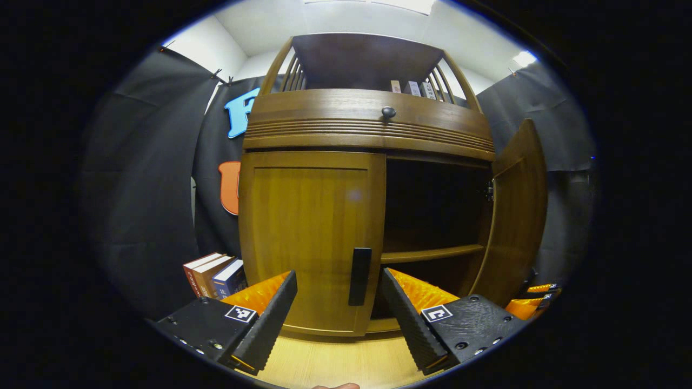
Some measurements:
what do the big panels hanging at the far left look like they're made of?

They look like black fabric.

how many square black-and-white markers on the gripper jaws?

Two markers

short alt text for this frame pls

Gripper facing a partly open cabinet

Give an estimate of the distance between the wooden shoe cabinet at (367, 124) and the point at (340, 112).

6.1 centimeters

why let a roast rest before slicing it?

Resting helps the meat hold onto its juices when you cut it.

